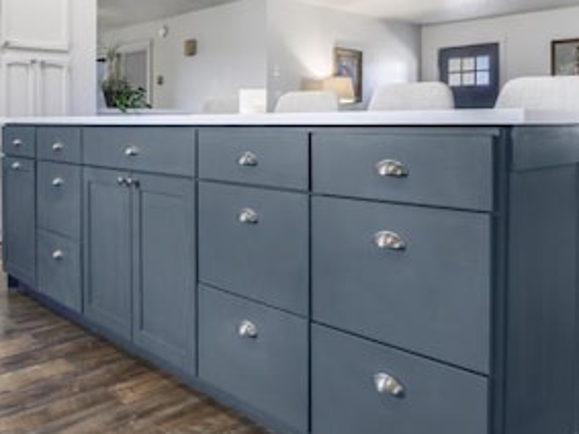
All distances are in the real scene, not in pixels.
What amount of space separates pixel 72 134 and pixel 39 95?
239 cm

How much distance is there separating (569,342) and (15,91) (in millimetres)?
4084

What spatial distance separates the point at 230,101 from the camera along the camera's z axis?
10.6ft

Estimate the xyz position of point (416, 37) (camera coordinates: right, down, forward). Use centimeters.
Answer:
(188, -272, 888)

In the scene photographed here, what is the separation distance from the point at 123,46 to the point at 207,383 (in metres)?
7.87

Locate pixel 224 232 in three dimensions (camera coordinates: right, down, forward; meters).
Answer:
(-0.19, 0.04, 1.71)

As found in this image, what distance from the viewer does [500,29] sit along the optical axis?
8.17m

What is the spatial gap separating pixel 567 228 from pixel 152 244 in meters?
1.23

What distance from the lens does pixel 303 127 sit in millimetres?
1462

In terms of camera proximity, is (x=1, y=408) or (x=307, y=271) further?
(x=1, y=408)

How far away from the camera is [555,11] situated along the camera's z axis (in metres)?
7.71

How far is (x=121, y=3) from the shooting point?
697 centimetres

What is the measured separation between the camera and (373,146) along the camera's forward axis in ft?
4.33

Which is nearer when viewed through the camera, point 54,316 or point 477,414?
point 477,414

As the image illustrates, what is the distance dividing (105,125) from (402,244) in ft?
4.39

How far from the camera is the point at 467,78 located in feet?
28.2

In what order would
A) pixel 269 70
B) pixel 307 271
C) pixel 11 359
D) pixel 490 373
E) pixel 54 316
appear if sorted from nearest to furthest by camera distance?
1. pixel 490 373
2. pixel 307 271
3. pixel 11 359
4. pixel 54 316
5. pixel 269 70

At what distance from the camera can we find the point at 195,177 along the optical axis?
1.78 metres

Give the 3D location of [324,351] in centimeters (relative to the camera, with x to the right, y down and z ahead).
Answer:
(8, 31, 150)

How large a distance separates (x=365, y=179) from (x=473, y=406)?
49 cm

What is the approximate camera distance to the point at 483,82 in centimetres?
844

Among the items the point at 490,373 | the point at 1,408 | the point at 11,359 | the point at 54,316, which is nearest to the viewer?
the point at 490,373
